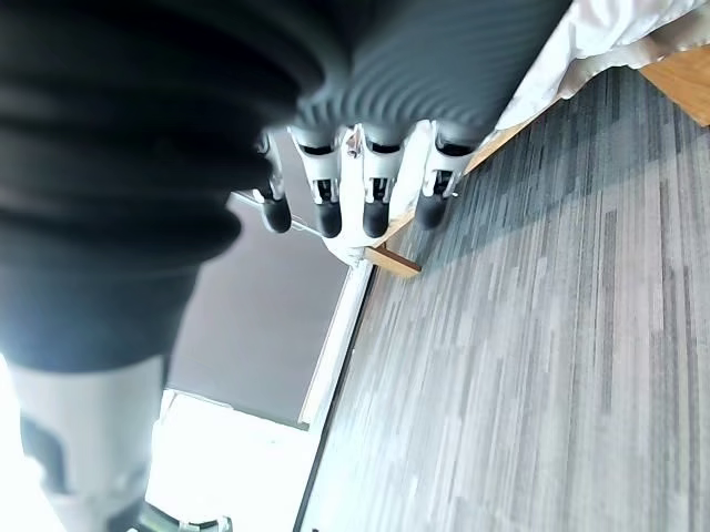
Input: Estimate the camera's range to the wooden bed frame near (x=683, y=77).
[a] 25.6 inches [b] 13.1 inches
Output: a
